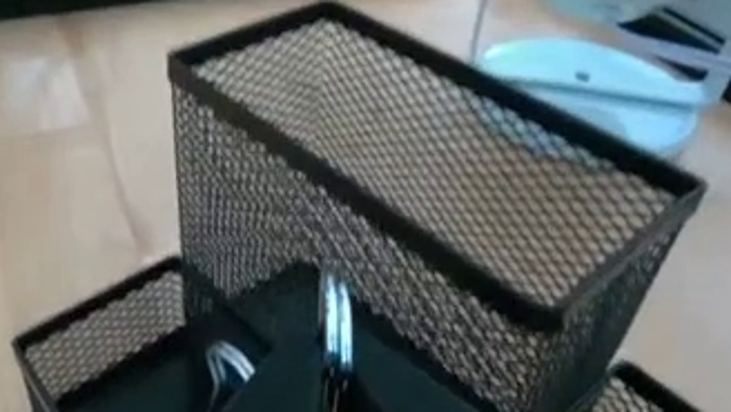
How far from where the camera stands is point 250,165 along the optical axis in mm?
154

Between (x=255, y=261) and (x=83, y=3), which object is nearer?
(x=255, y=261)

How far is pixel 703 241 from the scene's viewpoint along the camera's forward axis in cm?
29.6

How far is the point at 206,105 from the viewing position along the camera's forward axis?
0.156m

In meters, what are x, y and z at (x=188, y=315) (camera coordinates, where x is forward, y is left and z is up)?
(0.200, 0.051, -0.031)

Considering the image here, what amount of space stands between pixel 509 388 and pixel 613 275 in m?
0.026

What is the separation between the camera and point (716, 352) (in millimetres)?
251

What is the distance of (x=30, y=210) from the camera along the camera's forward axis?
0.844 feet

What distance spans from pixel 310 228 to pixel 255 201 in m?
0.017

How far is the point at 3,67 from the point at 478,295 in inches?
11.83

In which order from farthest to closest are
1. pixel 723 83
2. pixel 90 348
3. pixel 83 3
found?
pixel 83 3 > pixel 723 83 > pixel 90 348

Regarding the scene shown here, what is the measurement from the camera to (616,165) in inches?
5.86

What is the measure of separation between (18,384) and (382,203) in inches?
5.39

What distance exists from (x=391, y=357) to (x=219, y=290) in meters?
0.099

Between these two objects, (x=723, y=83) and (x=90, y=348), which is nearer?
(x=90, y=348)

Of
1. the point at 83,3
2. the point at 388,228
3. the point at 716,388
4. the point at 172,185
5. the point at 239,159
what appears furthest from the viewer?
the point at 83,3

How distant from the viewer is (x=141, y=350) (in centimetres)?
19.9

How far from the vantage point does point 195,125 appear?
162 millimetres

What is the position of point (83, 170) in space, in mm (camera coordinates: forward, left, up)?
(280, 115, 15)

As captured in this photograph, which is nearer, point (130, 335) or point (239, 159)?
point (239, 159)

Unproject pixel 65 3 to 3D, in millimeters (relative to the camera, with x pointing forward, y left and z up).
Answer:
(380, 165, 112)

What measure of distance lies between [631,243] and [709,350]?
147mm

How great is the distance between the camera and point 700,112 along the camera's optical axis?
1.217 feet
